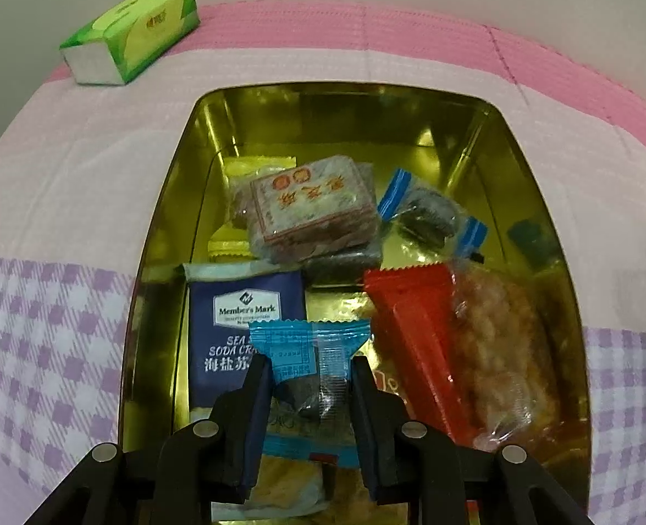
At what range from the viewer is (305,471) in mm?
113

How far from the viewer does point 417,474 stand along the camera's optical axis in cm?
6.4

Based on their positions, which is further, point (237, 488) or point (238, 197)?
point (238, 197)

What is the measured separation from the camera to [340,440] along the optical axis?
0.103 meters

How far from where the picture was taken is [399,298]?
0.133 meters

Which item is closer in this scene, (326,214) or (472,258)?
(326,214)

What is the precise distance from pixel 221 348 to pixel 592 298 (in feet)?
0.711

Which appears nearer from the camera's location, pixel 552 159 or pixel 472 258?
pixel 472 258

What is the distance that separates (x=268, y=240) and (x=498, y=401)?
105 millimetres

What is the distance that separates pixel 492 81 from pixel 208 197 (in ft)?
0.909

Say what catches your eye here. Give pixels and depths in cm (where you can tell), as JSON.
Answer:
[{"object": "blue packet", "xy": [307, 344], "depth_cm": 11.1}, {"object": "red bar", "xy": [417, 333], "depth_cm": 12.6}, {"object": "navy packet", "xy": [246, 339]}, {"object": "gold tin", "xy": [565, 257]}]

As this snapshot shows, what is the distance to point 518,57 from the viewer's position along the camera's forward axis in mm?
291

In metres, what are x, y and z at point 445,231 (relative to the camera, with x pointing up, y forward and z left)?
(0.016, 0.162, -0.061)

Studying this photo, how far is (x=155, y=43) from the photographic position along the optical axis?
0.854ft

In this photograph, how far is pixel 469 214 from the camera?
185 mm

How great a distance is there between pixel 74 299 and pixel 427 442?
18.8 cm

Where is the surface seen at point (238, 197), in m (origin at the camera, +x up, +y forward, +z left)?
(0.032, 0.160, 0.041)

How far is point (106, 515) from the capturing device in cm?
4.2
